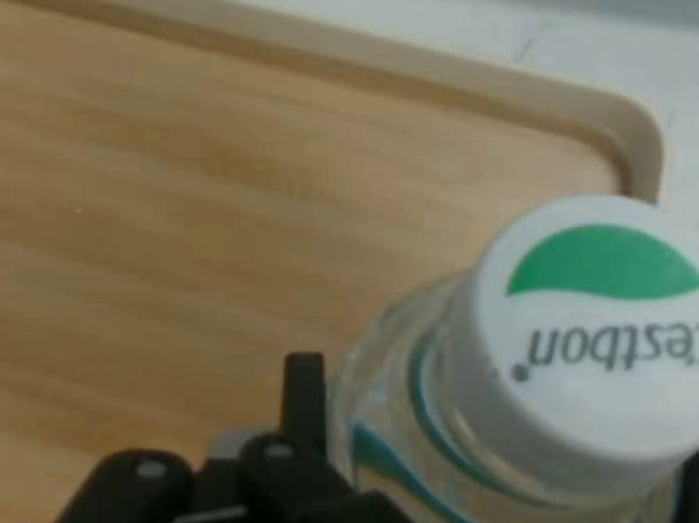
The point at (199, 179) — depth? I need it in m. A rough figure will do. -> I'd estimate 0.35 meters.
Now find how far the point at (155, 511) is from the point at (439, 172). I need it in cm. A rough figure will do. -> It's about 25 centimeters.
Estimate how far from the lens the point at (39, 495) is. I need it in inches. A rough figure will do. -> The camera is 13 inches from the point at (39, 495).
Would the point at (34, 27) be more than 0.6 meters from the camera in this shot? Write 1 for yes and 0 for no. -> 0
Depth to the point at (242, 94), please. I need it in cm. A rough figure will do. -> 36 centimeters from the camera.
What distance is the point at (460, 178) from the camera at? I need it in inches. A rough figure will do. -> Roughly 14 inches from the viewpoint.
